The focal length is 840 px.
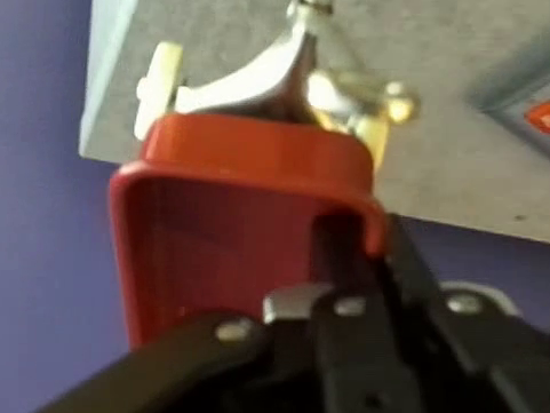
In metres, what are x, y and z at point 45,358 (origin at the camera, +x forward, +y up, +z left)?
(0.416, -0.076, 0.116)

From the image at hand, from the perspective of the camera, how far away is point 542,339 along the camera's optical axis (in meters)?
0.12

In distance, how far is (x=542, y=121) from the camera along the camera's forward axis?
0.28 m

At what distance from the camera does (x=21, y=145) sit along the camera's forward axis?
0.34 metres

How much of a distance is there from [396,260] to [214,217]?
0.140 ft

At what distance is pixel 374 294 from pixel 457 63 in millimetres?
158

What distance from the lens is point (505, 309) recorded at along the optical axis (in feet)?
0.43

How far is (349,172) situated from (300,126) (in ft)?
0.04

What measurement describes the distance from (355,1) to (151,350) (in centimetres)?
16.0

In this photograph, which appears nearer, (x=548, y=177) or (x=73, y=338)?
(x=548, y=177)

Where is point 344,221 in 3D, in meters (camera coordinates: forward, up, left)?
(0.162, -0.003, -0.013)

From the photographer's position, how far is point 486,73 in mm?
277

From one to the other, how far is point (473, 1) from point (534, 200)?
0.361ft

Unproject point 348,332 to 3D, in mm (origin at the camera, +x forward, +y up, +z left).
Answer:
(121, -18, -10)

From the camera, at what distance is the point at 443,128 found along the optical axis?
0.30m

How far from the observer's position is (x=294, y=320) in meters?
0.13

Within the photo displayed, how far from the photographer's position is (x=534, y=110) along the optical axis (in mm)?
276

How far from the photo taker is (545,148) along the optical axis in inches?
11.61

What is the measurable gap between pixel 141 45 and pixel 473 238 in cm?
17.4
